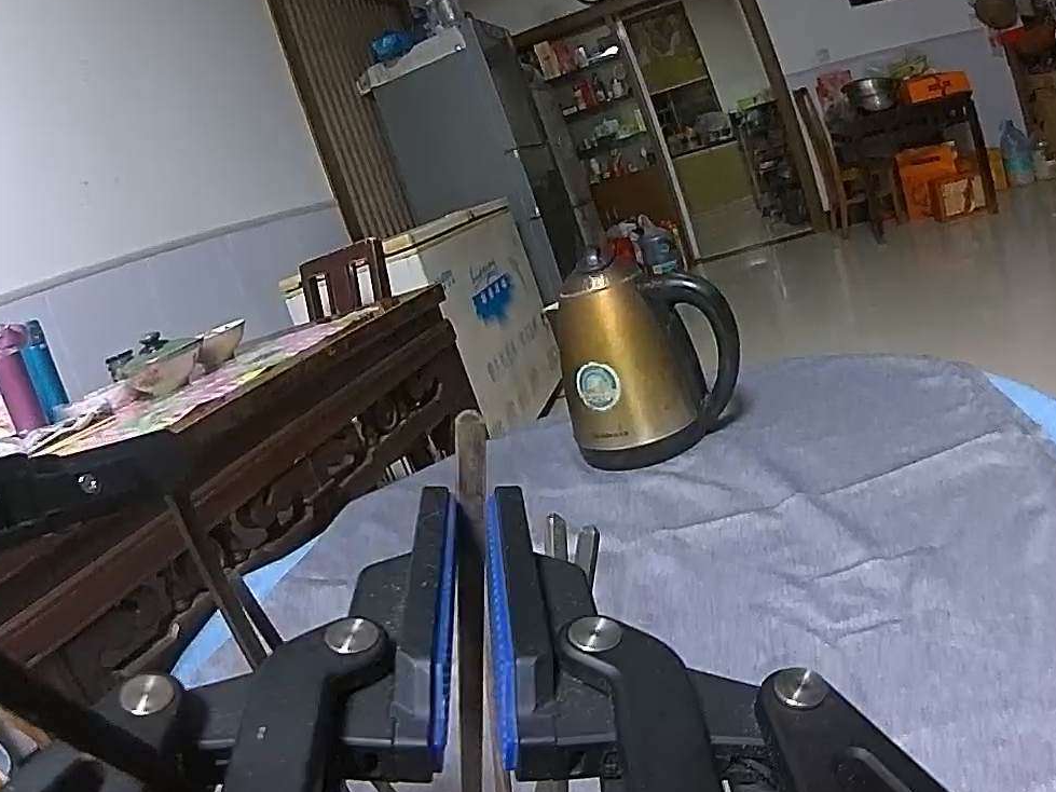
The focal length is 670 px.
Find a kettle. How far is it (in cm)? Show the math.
Position in the image: (640, 400)
Opposite edges: (630, 261), (670, 456)
Size in the image = √((670 − 630)² + (456 − 261)²) = 199 px
True size ≈ 21.1 cm
Depth = focal length × true size / size in the image = 670 × 21.1 / 199 = 71.0 cm
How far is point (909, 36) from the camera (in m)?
3.505
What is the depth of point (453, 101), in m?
3.107
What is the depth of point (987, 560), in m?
0.323
